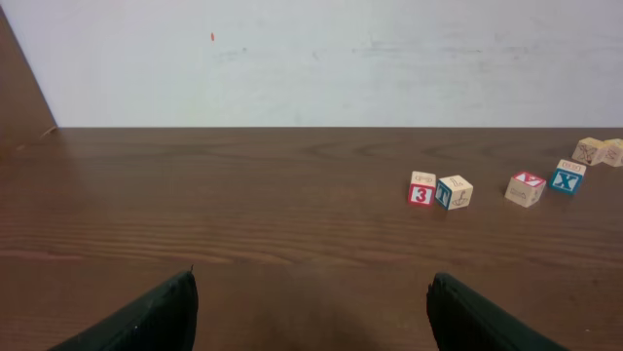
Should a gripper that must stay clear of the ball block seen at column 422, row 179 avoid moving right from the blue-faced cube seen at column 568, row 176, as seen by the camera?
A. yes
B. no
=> B
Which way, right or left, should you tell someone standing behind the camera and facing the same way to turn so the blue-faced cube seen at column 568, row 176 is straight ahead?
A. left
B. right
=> B
